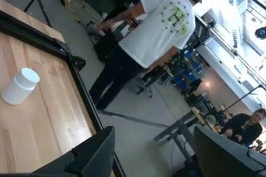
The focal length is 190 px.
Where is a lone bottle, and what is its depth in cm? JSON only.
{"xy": [20, 86], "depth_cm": 34.7}
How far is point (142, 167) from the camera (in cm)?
235.9
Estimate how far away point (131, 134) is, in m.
2.67
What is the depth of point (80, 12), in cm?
421.9
